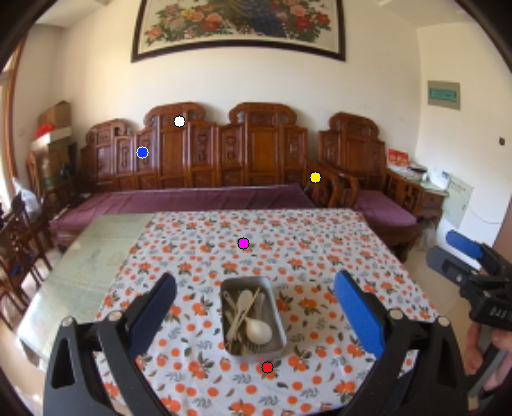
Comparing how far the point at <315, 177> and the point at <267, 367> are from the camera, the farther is the point at <315, 177>.
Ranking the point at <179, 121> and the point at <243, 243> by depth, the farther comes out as the point at <179, 121>.
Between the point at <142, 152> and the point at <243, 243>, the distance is 1278 millimetres.
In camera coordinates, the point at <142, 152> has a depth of 1366 millimetres.
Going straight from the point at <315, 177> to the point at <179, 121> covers 1104 millimetres.
